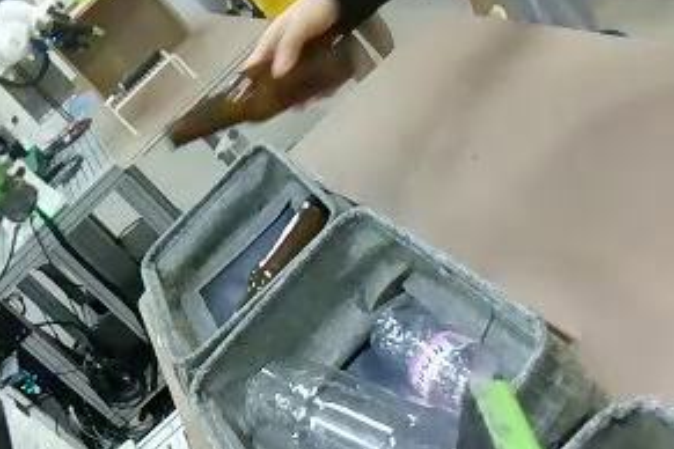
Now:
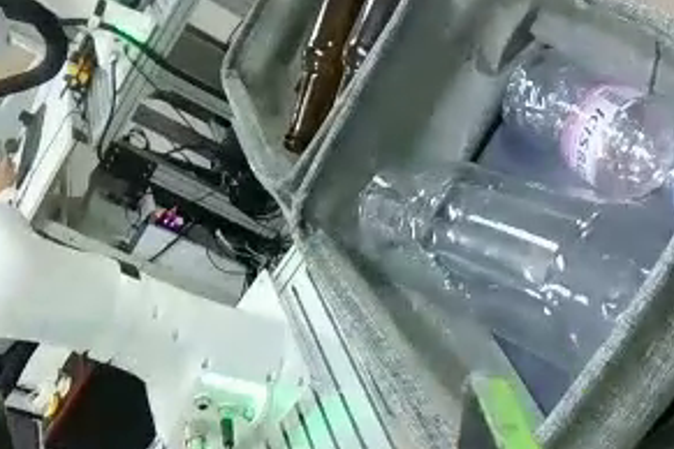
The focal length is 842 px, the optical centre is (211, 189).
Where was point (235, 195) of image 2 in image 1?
[95, 377]
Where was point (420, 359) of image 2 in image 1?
out of view
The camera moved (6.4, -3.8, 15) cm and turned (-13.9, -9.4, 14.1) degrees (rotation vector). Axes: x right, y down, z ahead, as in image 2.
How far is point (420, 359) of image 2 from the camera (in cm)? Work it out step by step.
Same point in image 1: out of view, so can't triangulate
Depth ≈ 44.2 cm
